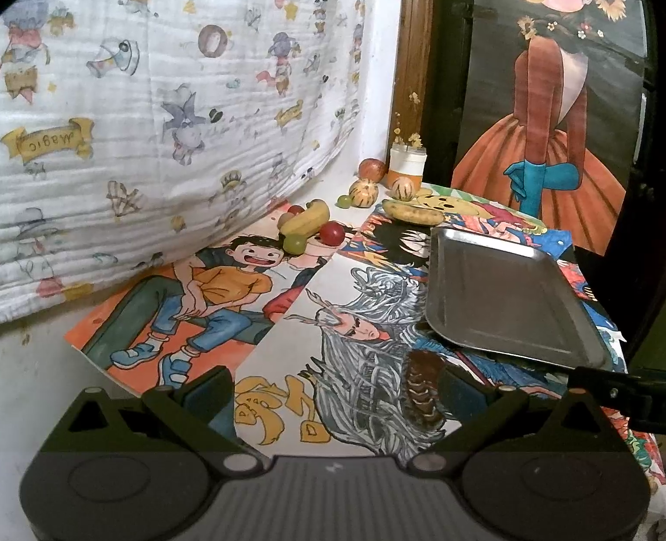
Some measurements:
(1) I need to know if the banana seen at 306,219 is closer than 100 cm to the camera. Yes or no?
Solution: yes
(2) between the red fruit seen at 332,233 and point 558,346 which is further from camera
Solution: red fruit seen at 332,233
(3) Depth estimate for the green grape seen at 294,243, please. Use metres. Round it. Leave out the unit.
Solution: 0.37
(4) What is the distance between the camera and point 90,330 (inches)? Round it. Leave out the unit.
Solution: 8
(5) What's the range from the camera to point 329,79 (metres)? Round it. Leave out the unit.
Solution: 0.49
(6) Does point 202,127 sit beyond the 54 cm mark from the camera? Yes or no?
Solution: no
